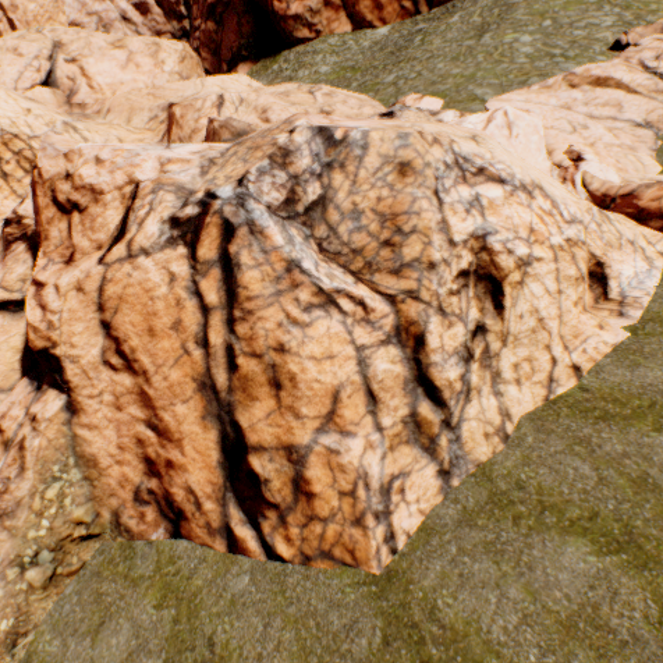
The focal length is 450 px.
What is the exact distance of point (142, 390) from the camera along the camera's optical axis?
10.4 metres

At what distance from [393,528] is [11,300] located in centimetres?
1306

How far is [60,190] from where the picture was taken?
11.7 meters

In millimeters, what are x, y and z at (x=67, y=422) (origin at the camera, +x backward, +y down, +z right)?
(-10615, 2201, -6476)

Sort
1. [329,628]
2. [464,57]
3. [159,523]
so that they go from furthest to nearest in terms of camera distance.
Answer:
[464,57] → [159,523] → [329,628]

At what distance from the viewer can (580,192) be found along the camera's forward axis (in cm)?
1631

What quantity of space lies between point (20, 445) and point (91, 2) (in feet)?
247

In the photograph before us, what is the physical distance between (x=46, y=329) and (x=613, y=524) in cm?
1268

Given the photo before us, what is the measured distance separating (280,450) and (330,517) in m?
1.65

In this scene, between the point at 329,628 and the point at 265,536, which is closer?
the point at 329,628

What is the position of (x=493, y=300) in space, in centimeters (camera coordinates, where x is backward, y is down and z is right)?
(-1022, -75, 354)

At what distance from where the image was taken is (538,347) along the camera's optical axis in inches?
431

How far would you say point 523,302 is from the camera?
10.5m

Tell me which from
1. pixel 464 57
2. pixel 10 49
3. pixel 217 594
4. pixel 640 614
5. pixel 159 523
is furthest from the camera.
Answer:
pixel 10 49

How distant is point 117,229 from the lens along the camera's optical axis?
10.9 metres

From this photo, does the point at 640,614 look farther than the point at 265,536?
No

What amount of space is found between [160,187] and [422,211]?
6293 mm

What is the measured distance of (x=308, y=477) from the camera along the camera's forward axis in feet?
31.1

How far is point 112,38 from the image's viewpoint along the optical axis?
34.9 m

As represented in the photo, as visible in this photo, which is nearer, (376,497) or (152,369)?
(376,497)

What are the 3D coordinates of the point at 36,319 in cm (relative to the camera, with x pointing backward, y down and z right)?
(-1075, -31, -753)

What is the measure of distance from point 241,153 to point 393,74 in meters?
25.5

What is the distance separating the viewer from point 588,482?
374 inches
